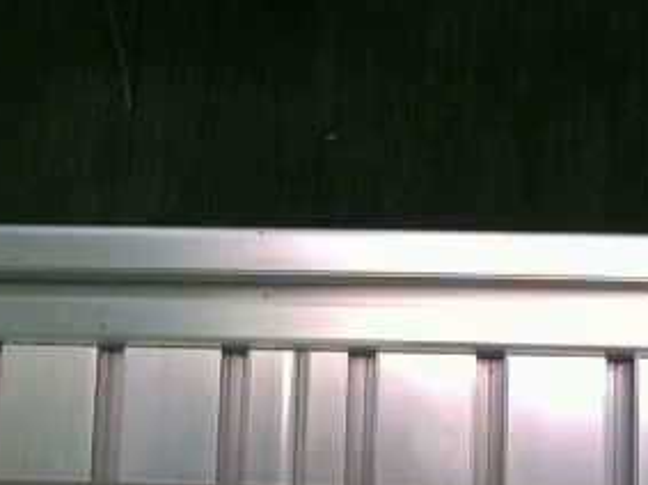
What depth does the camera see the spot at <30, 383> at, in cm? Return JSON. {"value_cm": 28.4}
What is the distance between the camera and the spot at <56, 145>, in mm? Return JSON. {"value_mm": 1117}
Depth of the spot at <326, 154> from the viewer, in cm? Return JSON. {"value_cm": 106.4}
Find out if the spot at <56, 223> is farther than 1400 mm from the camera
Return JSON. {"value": false}
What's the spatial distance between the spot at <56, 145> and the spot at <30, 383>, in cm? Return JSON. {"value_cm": 87.5}
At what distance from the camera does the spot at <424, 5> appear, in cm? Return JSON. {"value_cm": 107.1}
